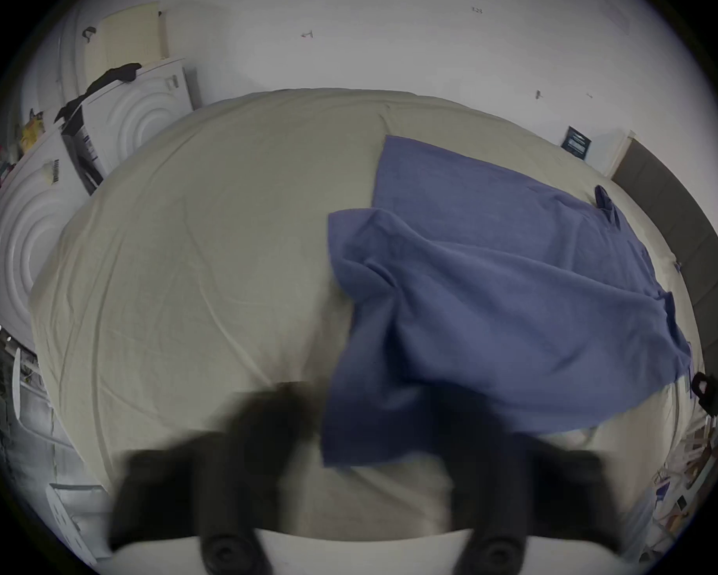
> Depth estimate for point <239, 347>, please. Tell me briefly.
It's roughly 118 millimetres from the lens.
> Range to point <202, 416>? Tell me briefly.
Maybe 94 millimetres.
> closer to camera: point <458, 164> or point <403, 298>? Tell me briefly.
Point <403, 298>, it seems.
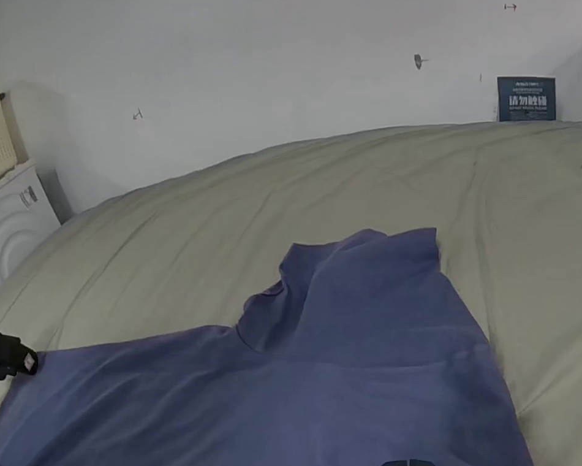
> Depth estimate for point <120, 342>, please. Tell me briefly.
It's roughly 372 millimetres from the lens.
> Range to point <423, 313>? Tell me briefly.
Maybe 246 millimetres.
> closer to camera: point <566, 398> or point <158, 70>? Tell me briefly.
Point <566, 398>, it seems.
